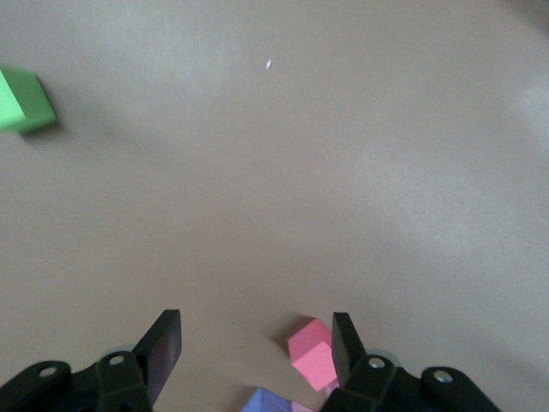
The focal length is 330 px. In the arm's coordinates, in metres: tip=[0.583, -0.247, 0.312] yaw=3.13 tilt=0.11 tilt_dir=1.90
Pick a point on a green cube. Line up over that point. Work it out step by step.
Green cube: pixel (26, 109)
Where the gripper would land: (261, 210)
Offset right in the picture ~ -0.273 m
Offset up in the picture ~ 0.139 m
Picture right, in the arm's axes = (cos(yaw), sin(yaw)) = (cos(3.13), sin(3.13)) = (-1.000, 0.012)
Picture up, in the arm's axes = (-sin(yaw), cos(yaw)) = (-0.012, -1.000)
Move = offset right * picture right + offset up * picture up = -0.273 * (-1.000, 0.012) + 0.139 * (-0.012, -1.000) = (0.271, -0.142) m
Target = tip + move = (0.583, -0.247) + (0.271, -0.142) = (0.854, -0.389) m
Length of the move = sqrt(0.271**2 + (-0.142)**2) = 0.306 m
Lined up before the move (within 0.02 m)? 0.306 >= 0.02, so no
